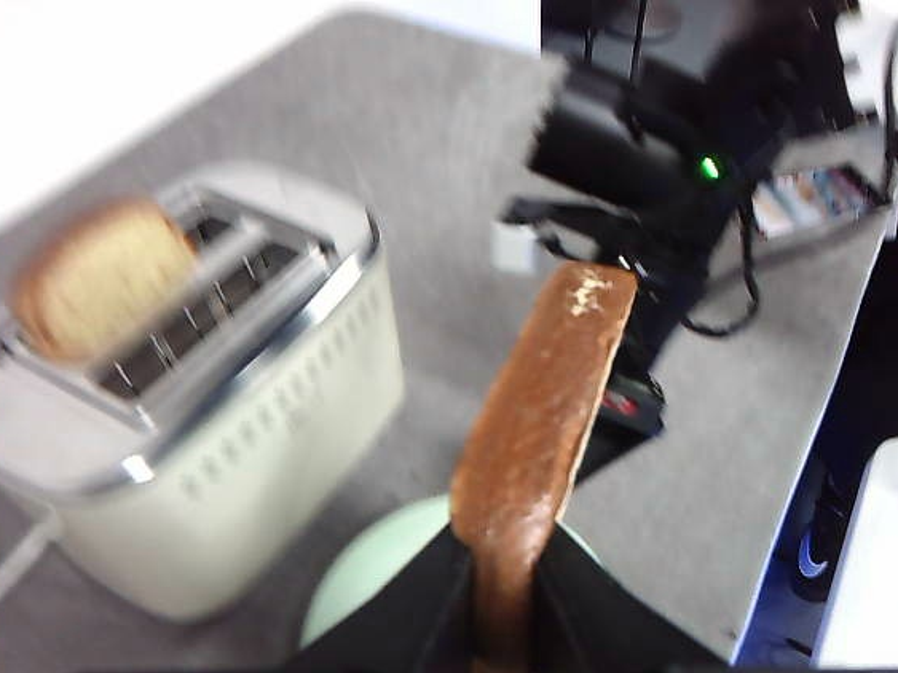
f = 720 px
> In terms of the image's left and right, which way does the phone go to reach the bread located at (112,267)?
Left.
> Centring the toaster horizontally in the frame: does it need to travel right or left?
Right.
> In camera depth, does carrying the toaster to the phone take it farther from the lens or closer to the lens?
Farther.
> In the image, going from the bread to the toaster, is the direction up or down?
Down.
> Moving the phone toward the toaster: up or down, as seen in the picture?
Down.
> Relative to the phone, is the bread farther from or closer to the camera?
Closer.
